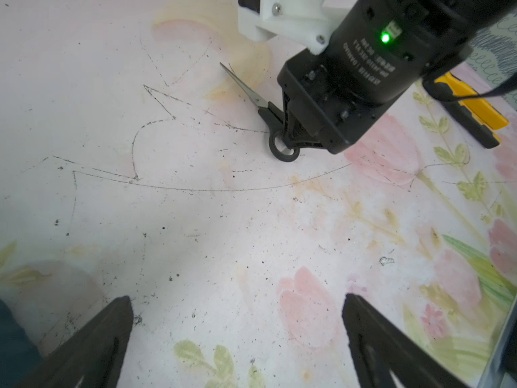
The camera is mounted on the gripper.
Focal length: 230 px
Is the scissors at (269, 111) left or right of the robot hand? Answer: right
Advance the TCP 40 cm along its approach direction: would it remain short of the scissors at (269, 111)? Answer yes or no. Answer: no
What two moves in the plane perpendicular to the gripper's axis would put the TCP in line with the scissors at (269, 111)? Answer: right by 3.5 cm, up by 4.2 cm
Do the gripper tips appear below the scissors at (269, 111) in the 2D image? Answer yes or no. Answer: yes
